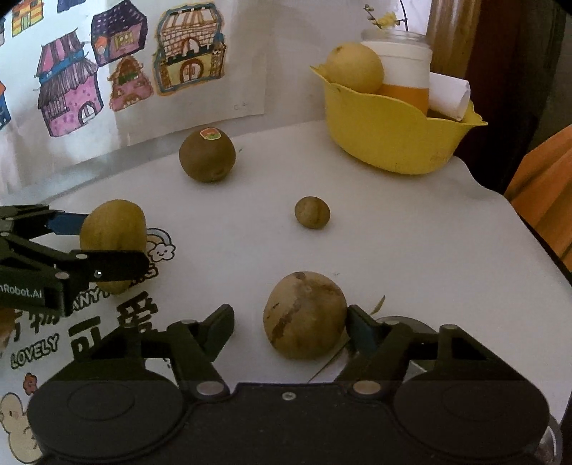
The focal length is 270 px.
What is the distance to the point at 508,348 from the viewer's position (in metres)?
0.154

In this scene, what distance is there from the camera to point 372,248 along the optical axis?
8.56 inches

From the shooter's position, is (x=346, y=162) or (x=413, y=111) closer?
(x=413, y=111)

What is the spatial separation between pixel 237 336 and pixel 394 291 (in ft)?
0.389

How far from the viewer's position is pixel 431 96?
0.243m

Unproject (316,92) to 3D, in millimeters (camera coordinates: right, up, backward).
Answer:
(40, 224, -339)

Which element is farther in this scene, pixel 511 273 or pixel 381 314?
pixel 511 273

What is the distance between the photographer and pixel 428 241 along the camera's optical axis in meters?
0.226

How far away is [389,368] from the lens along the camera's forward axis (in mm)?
64

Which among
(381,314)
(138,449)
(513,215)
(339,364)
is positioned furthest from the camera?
(513,215)

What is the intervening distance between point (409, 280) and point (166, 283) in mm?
187

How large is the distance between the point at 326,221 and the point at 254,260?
6.7 centimetres

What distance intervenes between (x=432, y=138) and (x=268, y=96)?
0.211 m

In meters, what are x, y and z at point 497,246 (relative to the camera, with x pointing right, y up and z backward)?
(0.228, 0.000, -0.228)

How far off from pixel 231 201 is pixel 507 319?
0.280 m

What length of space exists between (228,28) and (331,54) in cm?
12.4

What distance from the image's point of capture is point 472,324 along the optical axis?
17.1 centimetres

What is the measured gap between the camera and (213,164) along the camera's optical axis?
23.9cm

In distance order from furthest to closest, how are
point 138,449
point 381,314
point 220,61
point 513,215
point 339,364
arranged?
1. point 513,215
2. point 220,61
3. point 381,314
4. point 339,364
5. point 138,449

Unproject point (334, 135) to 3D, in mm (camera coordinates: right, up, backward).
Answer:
(55, 134, -298)

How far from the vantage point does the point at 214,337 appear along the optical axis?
112 millimetres

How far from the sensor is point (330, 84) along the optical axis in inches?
9.02

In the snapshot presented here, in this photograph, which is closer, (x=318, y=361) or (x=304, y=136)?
(x=318, y=361)
